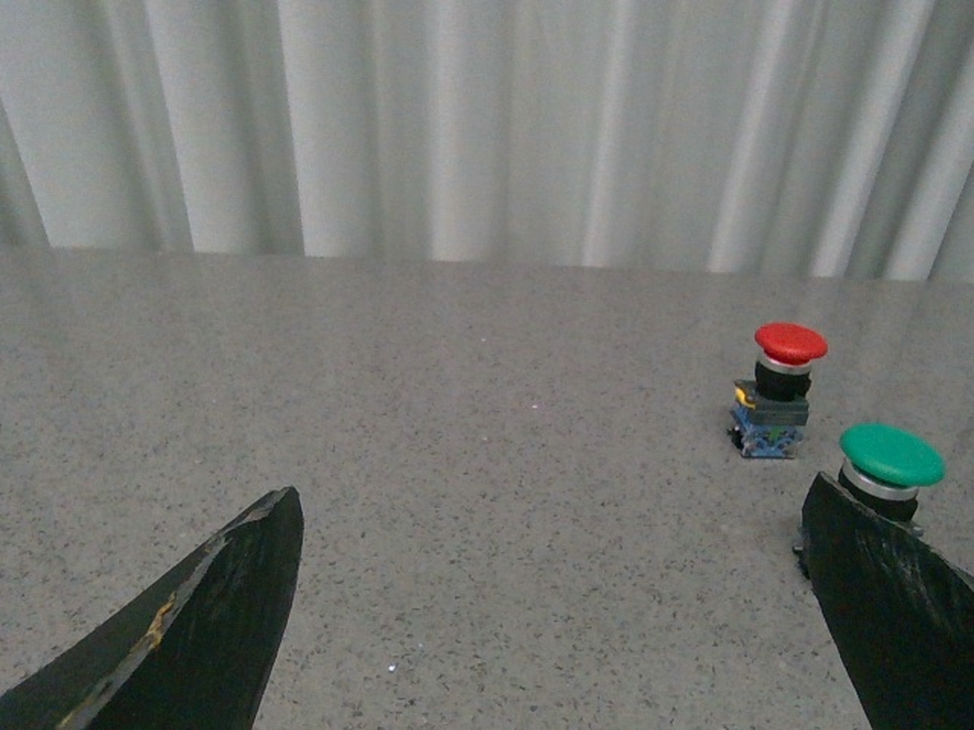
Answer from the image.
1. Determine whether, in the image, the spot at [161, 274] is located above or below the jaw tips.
above
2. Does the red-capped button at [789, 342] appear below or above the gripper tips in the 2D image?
above
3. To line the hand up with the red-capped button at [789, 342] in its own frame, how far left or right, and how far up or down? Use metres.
right: 0.160, down: 0.083
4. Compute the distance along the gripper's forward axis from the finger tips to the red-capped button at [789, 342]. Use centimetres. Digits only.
22.2
